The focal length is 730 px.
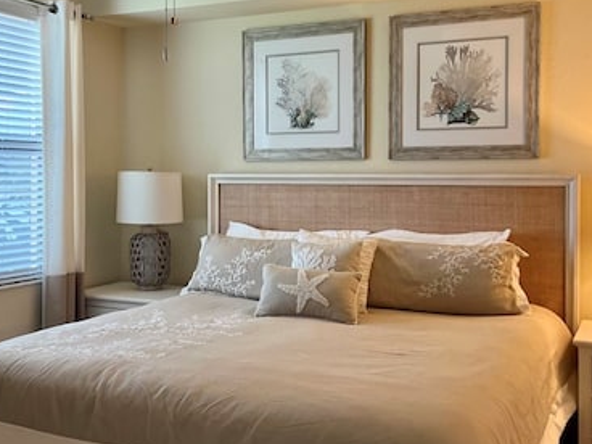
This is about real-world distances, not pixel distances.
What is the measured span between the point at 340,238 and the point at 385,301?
1.40 feet

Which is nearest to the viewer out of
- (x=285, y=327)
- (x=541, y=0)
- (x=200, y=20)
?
(x=285, y=327)

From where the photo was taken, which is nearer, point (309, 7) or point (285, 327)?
point (285, 327)

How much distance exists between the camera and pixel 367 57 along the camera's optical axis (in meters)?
4.03

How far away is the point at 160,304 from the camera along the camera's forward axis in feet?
11.2

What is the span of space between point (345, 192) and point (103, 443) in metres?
2.23

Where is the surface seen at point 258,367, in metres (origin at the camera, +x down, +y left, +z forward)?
(0.46, 0.12, 2.33)

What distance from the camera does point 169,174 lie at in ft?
14.2

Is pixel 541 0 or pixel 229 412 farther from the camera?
pixel 541 0

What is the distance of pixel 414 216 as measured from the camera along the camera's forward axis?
3.90m

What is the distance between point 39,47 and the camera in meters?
4.04

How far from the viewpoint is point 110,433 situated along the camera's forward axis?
217cm

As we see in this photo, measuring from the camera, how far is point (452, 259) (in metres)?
3.36

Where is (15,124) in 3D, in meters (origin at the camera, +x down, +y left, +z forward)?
(-0.54, 1.55, 3.91)

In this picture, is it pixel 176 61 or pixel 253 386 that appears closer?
pixel 253 386

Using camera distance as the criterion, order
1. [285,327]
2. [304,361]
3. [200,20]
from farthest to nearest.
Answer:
[200,20] → [285,327] → [304,361]

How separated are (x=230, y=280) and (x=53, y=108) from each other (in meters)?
1.47

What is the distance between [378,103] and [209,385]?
230 cm

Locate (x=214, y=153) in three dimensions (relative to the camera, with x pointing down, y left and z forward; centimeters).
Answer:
(-43, 51, 451)

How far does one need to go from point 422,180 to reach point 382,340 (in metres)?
1.33

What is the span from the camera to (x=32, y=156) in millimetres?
4035

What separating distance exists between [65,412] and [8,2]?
2497 mm

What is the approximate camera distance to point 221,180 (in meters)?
4.39
